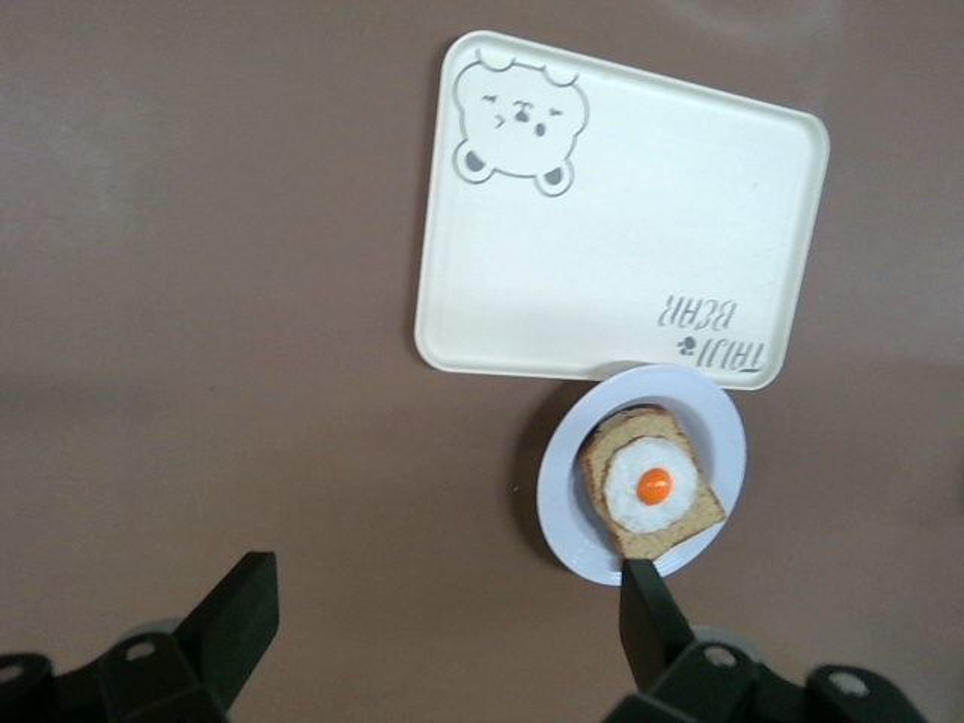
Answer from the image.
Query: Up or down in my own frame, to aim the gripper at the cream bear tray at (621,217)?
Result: up
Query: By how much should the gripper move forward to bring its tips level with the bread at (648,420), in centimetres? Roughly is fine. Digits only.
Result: 37
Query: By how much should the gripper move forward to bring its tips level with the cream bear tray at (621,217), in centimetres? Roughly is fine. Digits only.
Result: 37
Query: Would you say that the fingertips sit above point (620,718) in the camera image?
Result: yep
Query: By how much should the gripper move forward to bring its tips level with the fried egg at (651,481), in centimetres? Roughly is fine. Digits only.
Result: 36
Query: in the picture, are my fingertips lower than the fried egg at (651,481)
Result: yep
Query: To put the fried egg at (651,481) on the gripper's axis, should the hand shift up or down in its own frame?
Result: down
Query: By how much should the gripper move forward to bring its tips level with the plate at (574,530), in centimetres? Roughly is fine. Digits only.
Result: 37
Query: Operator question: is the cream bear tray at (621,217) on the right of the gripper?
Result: yep
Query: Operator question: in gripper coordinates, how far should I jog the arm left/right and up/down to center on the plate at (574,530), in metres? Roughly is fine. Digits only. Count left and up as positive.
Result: [-0.09, -0.12]
